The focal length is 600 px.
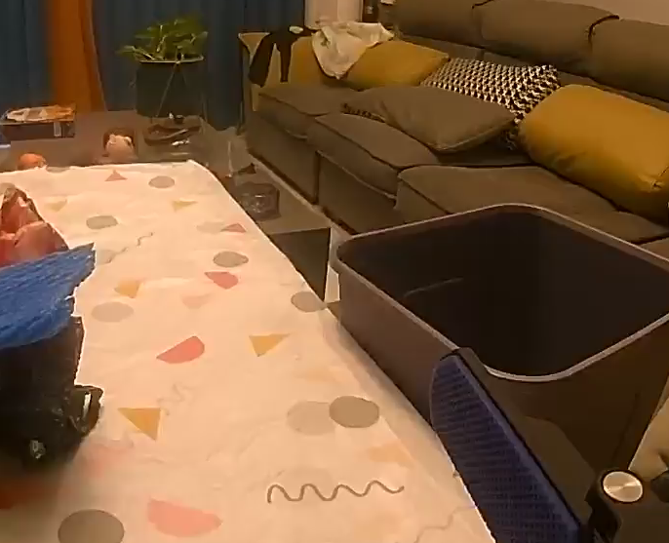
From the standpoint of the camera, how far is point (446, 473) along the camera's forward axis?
328 millimetres

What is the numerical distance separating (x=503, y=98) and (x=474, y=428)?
206.2 centimetres

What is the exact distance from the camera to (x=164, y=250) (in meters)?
0.548

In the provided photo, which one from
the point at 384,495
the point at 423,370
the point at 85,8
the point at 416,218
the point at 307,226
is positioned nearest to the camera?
the point at 384,495

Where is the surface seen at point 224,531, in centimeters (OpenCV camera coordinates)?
(-4.7, 12.9, 27.4)

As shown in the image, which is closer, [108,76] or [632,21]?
[632,21]

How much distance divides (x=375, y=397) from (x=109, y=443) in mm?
168

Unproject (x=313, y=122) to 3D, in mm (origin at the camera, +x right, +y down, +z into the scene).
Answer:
(-71, -564, 2251)

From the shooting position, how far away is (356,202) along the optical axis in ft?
6.671

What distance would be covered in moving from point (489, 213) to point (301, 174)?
6.377 feet

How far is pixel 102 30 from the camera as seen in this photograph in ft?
9.692

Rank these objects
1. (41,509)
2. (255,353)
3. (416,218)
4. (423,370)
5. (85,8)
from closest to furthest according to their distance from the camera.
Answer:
(41,509) → (423,370) → (255,353) → (416,218) → (85,8)

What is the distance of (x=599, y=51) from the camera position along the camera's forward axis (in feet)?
6.137

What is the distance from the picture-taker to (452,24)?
2564mm

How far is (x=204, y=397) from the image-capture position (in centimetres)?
36.6

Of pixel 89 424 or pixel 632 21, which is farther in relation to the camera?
pixel 632 21

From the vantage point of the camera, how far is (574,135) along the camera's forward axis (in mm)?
1705

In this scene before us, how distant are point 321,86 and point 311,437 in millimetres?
2606

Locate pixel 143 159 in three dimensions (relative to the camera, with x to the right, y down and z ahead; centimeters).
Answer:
(-37.1, -21.9, 112.3)

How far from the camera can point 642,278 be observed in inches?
17.44

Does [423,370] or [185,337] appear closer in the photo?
[423,370]

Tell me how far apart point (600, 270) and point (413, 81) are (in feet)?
6.849

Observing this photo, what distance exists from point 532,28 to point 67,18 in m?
2.376
